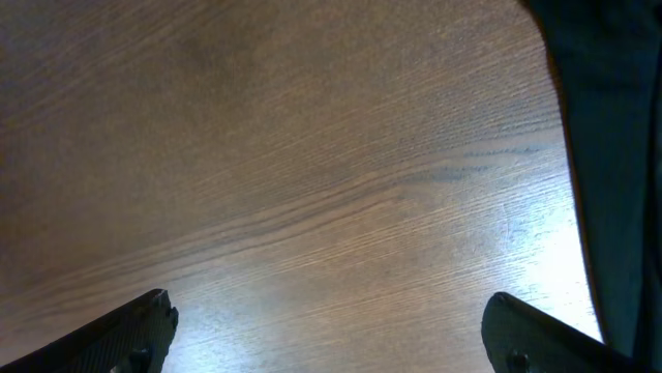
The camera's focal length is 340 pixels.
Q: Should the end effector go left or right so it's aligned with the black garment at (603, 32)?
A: right
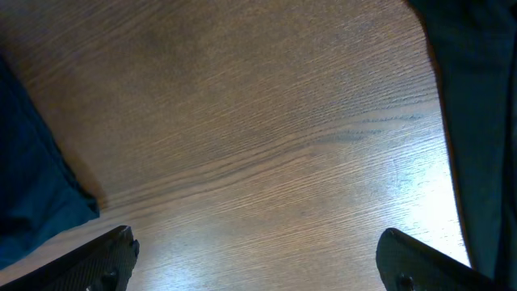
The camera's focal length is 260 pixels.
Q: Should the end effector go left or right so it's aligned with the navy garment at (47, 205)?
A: left
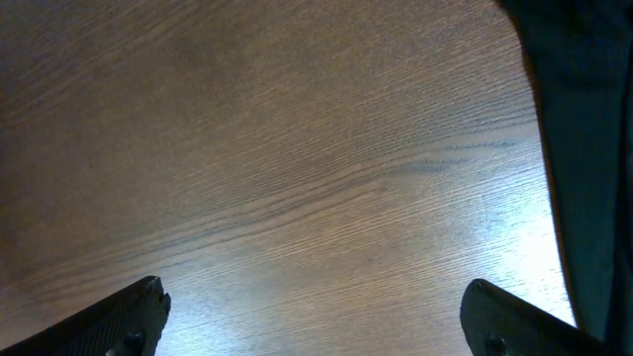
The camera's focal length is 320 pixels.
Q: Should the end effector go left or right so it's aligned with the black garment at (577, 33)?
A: right
